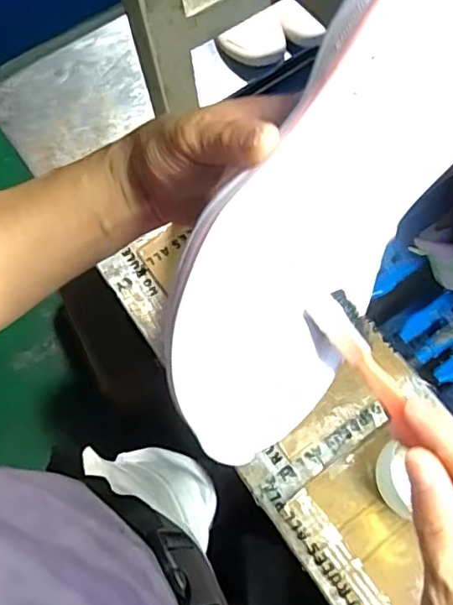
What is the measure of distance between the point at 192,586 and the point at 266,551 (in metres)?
0.073

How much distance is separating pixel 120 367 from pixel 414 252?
74.3cm

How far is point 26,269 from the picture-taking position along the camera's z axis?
361mm

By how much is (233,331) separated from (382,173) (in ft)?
0.366

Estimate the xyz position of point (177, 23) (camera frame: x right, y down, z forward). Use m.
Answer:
(-0.042, -0.242, 0.484)

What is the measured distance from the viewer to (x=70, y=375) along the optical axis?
1.390 meters

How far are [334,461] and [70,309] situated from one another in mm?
830

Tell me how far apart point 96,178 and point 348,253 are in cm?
16.0

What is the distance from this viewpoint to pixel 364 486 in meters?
0.607

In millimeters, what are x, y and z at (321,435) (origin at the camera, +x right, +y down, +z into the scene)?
(108, 151, 632)

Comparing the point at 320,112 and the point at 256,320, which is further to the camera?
the point at 256,320

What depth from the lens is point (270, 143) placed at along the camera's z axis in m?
0.258

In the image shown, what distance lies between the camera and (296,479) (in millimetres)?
616

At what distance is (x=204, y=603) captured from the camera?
0.342 meters

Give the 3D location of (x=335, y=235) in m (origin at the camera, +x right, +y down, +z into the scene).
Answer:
(0.058, -0.036, 0.293)

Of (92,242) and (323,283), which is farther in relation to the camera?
(92,242)

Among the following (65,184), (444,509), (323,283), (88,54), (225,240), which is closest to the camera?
(444,509)

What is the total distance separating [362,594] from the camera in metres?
0.569

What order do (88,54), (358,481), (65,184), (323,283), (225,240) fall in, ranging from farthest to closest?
(88,54) → (358,481) → (65,184) → (323,283) → (225,240)

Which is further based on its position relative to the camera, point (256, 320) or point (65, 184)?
point (65, 184)

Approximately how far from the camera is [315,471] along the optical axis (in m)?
0.618

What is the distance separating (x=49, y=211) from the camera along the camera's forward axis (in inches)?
13.77

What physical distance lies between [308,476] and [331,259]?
386 millimetres
